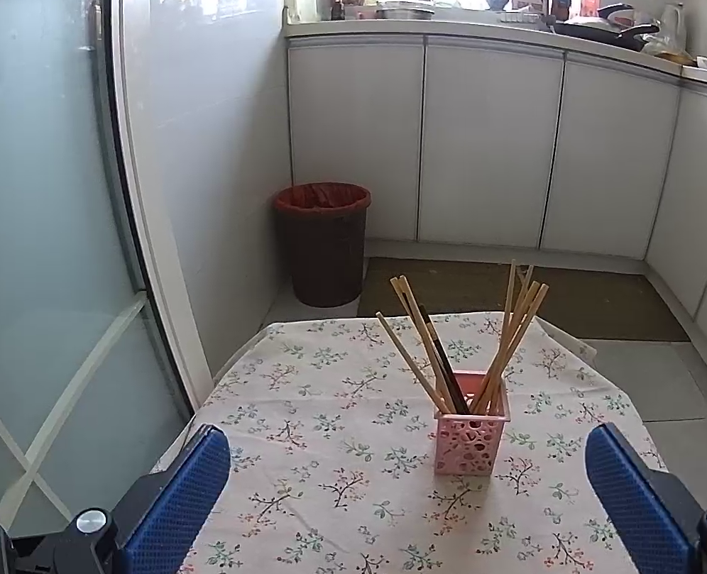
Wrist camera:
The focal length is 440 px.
What's the distance from my viewpoint to the spot at pixel (700, 441)? Measure in centimetres. -> Somewhere near 70.6 centimetres.
What's the distance from my viewpoint to the spot at pixel (477, 186)? Measure in centimetres. -> Somewhere near 127.5 centimetres.
What's the distance from my viewpoint to the spot at pixel (149, 303)? Measure in centimetres. -> Somewhere near 48.4 centimetres.
What's the distance from my viewpoint to the spot at pixel (180, 412)? Measure in centimetres. -> Somewhere near 56.9 centimetres.
What's the distance from my viewpoint to the spot at pixel (54, 362)? Measure in centimetres. -> Somewhere near 33.5 centimetres.
What's the distance from my viewpoint to the spot at pixel (440, 447)? Measure in centimetres. -> Somewhere near 43.8 centimetres.
